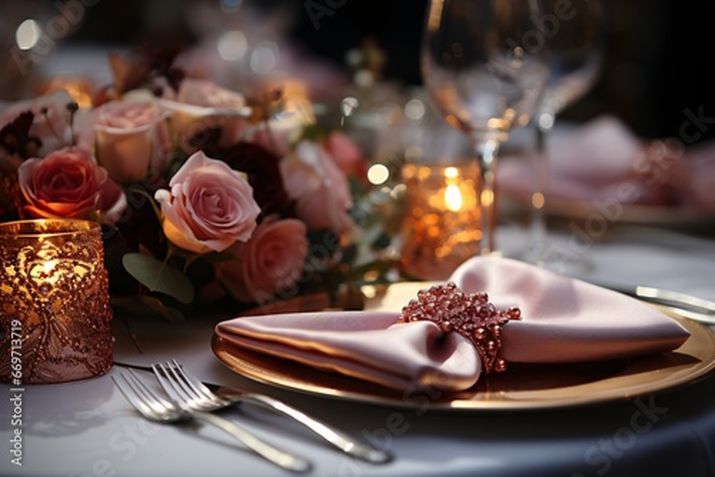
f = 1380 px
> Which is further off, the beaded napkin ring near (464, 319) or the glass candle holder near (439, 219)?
glass candle holder
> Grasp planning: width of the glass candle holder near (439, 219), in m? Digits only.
0.053
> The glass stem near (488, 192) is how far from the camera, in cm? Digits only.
94.9
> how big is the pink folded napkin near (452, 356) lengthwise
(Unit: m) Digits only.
0.227
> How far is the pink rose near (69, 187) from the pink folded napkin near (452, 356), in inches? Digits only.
9.8
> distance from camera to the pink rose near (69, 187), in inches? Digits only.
30.5
